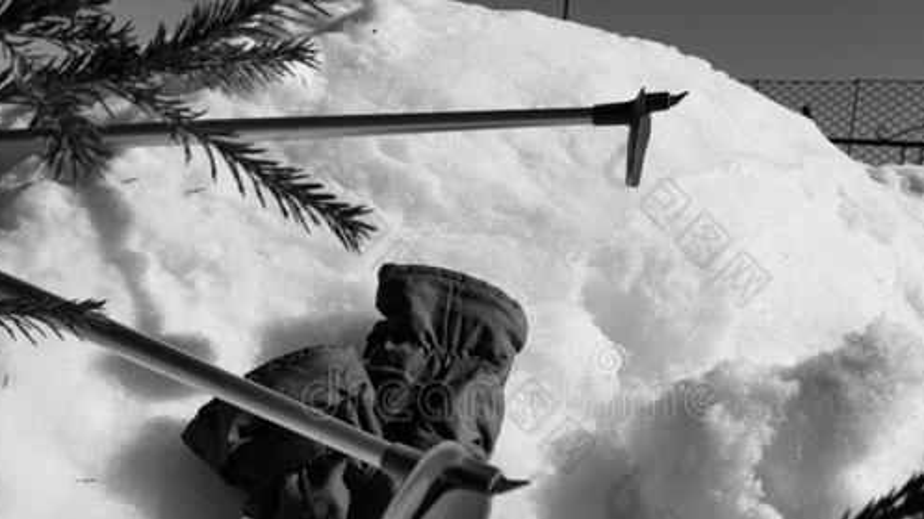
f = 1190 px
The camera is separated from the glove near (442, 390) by 708 millimeters.
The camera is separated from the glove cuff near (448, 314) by 761 millimeters.
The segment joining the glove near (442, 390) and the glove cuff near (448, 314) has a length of 71 millimeters.
